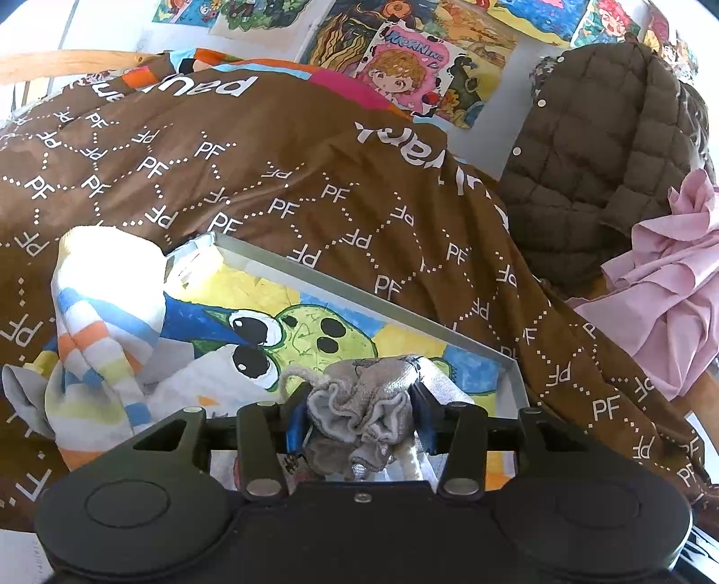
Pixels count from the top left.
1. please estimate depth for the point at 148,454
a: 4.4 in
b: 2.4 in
b
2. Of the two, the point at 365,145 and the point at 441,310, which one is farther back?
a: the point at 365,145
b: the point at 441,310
a
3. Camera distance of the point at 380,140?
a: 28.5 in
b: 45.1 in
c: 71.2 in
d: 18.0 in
d
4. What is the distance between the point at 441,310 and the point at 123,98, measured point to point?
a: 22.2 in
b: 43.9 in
a
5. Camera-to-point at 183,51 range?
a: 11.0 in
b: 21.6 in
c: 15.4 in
b
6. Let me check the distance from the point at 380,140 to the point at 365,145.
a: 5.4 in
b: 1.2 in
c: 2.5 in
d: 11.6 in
b
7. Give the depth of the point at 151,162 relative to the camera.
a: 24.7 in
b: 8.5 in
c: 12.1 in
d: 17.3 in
c
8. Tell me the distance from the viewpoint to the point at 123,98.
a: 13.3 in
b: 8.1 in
a
